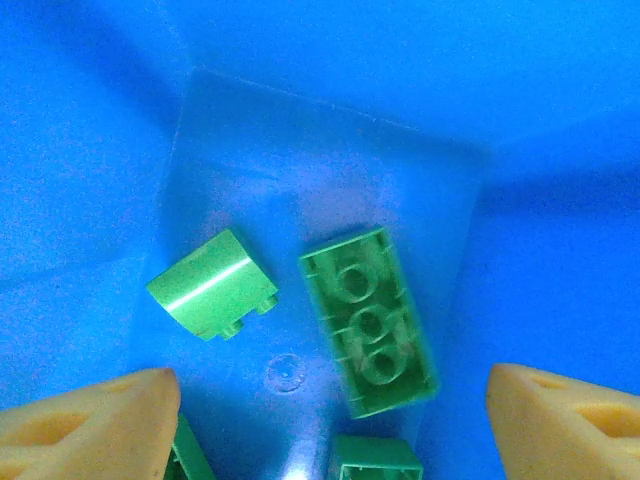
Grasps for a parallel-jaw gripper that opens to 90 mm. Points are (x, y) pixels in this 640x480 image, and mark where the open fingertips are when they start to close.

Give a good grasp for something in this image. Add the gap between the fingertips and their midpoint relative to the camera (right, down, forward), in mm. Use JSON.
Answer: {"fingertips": [[191, 338], [283, 252]], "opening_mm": 47, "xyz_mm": [-32, 20, 145]}

